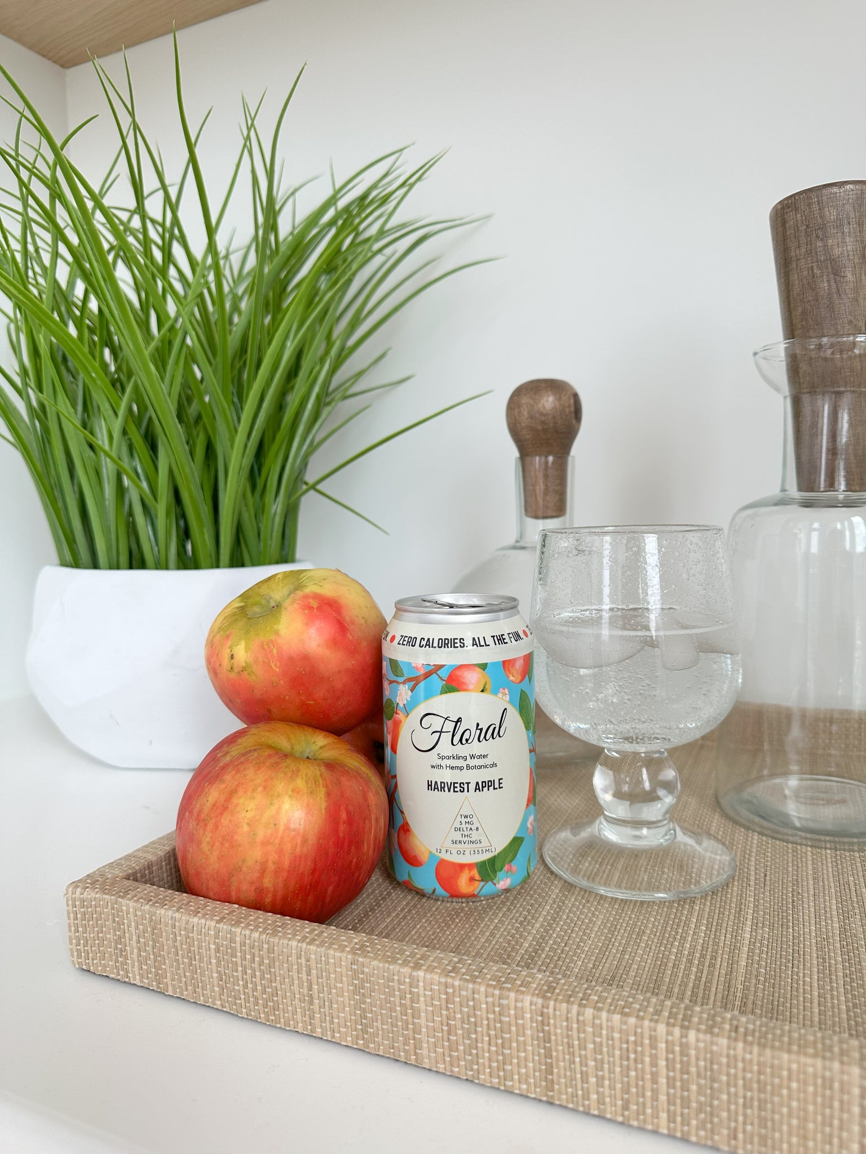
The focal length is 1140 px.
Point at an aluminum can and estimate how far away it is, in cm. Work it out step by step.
Pixel: (461, 743)
Opposite edges: (454, 593), (465, 898)
Apparent size = sqrt((465 - 454)^2 + (898 - 593)^2) = 305 px
True size ≈ 12.3 cm
Distance from the camera = focal length * true size / apparent size = 1140 * 12.3 / 305 = 46.0 cm
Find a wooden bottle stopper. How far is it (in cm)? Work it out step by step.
Pixel: (544, 442)
Opposite edges: (543, 378), (545, 518)
Apparent size = sqrt((545 - 543)^2 + (518 - 378)^2) = 140 px
True size ≈ 7.5 cm
Distance from the camera = focal length * true size / apparent size = 1140 * 7.5 / 140 = 61.1 cm
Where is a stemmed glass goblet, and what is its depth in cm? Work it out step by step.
Pixel: (635, 691)
Opposite edges: (632, 529), (645, 899)
Apparent size = sqrt((645 - 632)^2 + (899 - 529)^2) = 370 px
True size ≈ 15.3 cm
Distance from the camera = focal length * true size / apparent size = 1140 * 15.3 / 370 = 47.1 cm
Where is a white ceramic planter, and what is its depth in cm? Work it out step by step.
Pixel: (133, 659)
Opposite edges: (128, 765), (135, 569)
Apparent size = sqrt((135 - 128)^2 + (765 - 569)^2) = 196 px
True size ≈ 10.8 cm
Distance from the camera = focal length * true size / apparent size = 1140 * 10.8 / 196 = 62.8 cm
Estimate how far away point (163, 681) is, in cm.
62.2
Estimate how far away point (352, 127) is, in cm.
78.8
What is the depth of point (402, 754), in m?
0.465
